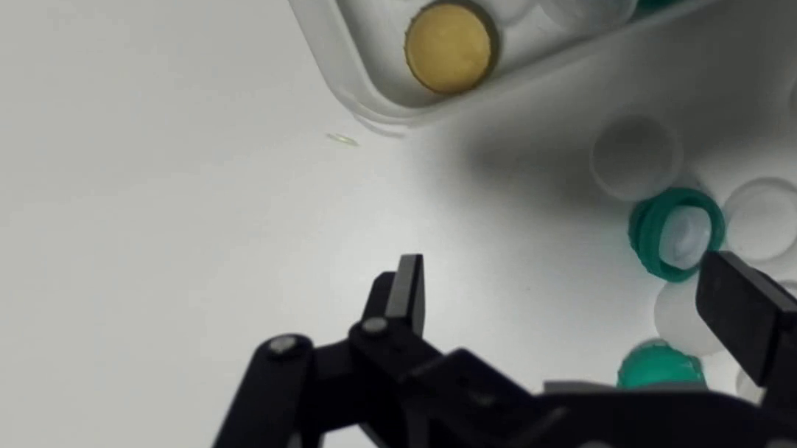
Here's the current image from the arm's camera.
If y increases upward from the bottom of the image, is the y of the gold cap at pixel column 447, row 48 minus the y of the green cap at pixel column 651, row 236 positive or negative?
positive
Suppose the image is mirrored top-to-bottom; is the gold cap at pixel column 447, row 48 then positioned higher in it than the green cap at pixel column 651, row 236?
no
Counting the green cap at pixel column 651, row 236 and the gold cap at pixel column 447, row 48, how many lie further left in the image than the gold cap at pixel column 447, row 48: none or one?
none
After swapping the green cap at pixel column 651, row 236 with the gold cap at pixel column 447, row 48, is the gold cap at pixel column 447, row 48 on the right or left side of the green cap at pixel column 651, row 236, as seen by the camera?
right
